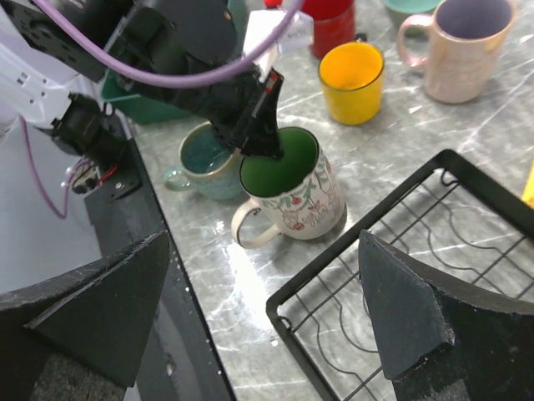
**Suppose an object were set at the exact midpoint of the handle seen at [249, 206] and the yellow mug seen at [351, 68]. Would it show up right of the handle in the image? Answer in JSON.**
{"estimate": "yes"}

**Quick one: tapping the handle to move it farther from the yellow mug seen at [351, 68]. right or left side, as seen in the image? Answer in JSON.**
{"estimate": "right"}

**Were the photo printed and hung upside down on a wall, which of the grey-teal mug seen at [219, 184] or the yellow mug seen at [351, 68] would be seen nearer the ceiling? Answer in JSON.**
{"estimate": "the grey-teal mug"}

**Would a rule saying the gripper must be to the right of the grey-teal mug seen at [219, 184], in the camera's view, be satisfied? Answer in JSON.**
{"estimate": "yes"}

